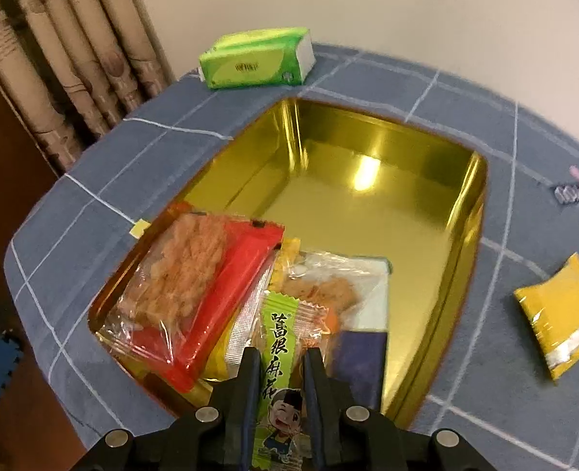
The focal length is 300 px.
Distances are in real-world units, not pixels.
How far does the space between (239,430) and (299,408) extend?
35 millimetres

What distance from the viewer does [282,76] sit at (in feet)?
1.126

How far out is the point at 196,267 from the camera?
148mm

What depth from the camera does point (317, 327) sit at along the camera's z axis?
0.416 feet

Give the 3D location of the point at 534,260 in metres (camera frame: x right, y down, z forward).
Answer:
(0.192, 0.010, 0.177)

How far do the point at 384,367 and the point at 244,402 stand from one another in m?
0.089

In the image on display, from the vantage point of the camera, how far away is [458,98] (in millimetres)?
313

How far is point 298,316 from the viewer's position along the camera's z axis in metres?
0.127

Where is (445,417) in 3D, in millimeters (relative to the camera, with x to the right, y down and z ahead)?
(90, 99, 129)

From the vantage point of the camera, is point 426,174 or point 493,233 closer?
point 493,233

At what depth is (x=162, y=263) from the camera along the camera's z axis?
15.1cm

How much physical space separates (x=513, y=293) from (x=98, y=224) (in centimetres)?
36.3

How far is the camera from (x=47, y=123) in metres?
0.526

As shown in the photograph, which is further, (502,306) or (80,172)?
(80,172)

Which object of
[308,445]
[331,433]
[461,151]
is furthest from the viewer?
[461,151]

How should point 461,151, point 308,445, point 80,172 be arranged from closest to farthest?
point 308,445
point 461,151
point 80,172

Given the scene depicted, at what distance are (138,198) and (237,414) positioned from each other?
24.9 centimetres

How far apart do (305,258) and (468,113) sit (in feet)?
0.931

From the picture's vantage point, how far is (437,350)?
0.122 m

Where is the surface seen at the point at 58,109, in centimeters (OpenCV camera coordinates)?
(-58.5, -35.7, 55.6)

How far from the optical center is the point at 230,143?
0.210 m

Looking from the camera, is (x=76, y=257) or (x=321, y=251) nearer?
(x=321, y=251)

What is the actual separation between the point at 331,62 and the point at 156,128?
0.864 feet
